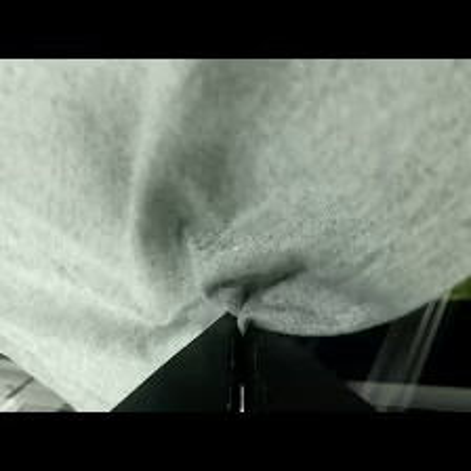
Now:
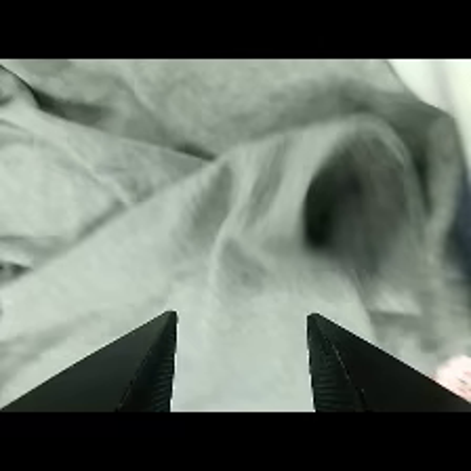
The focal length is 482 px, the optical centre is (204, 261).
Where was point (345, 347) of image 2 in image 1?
on the gripper
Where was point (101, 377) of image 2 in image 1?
on the gripper
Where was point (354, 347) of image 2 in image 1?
on the gripper
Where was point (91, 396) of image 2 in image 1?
on the gripper
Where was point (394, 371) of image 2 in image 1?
on the gripper
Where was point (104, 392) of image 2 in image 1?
on the gripper
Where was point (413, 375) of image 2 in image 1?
on the gripper
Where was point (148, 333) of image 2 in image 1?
on the gripper
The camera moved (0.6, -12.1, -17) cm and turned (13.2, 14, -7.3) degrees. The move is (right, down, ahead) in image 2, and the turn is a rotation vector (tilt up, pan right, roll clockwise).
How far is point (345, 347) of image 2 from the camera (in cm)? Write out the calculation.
In image 1: it moves with the camera, so can't triangulate
Depth by eye ~ 14.4 cm
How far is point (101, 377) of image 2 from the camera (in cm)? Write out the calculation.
In image 1: it moves with the camera, so can't triangulate
Depth by eye ~ 12.0 cm
